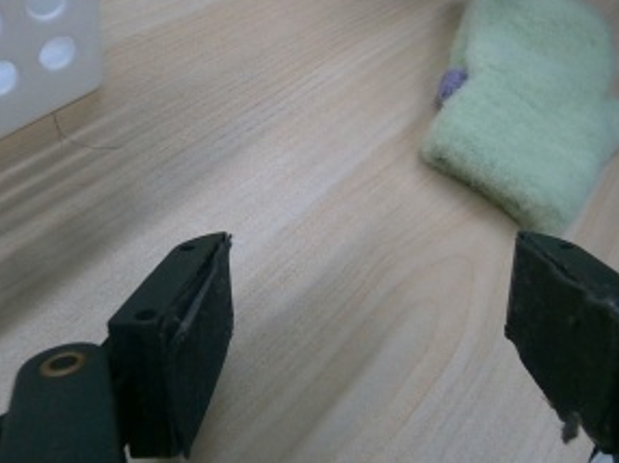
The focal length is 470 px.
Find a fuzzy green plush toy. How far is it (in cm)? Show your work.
Location: (531, 126)
Endpoints: (453, 46), (610, 154)
Apparent span = √((610 − 453)² + (154 − 46)²) = 191 px
Real span ≈ 7.2 cm
Depth = focal length × real span / apparent span = 470 × 7.2 / 191 = 17.7 cm
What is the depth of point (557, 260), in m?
0.08
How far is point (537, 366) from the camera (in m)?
0.08
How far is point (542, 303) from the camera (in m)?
0.08
